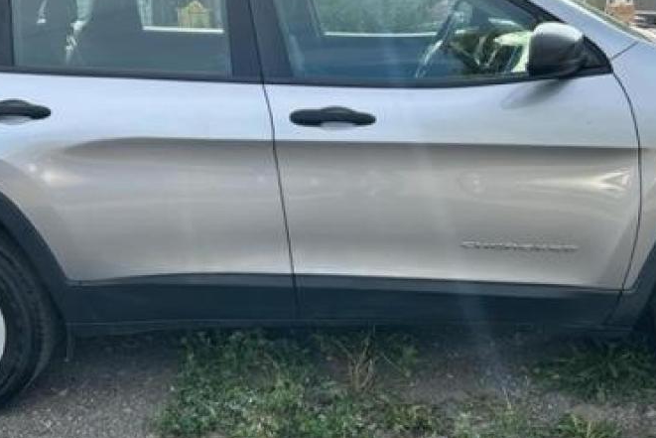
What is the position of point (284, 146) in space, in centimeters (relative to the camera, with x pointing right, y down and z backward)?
(-14, -24, -296)

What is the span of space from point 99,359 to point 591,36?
2.31 meters

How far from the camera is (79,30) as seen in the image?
312 cm

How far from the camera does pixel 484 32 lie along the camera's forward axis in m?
3.05

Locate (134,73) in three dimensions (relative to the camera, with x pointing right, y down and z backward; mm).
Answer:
(-657, -495, -3045)

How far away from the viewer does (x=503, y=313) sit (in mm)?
3129

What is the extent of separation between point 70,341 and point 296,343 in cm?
89

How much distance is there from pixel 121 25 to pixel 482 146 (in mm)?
1311

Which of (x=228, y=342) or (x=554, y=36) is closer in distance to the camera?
(x=554, y=36)

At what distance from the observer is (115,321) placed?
324cm

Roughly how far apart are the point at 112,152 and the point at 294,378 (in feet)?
3.58

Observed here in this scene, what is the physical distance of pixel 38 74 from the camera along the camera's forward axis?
3054mm

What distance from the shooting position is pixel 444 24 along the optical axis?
3081 millimetres

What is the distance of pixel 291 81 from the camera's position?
299 cm

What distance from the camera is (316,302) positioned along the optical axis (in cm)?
315

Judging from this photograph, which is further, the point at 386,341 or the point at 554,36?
the point at 386,341

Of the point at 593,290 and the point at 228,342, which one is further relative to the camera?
the point at 228,342

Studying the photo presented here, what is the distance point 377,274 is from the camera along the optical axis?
3.09 metres

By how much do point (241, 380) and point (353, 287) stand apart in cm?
65

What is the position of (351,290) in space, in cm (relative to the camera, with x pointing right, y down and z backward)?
(8, 24, -311)

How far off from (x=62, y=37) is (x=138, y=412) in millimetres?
1383
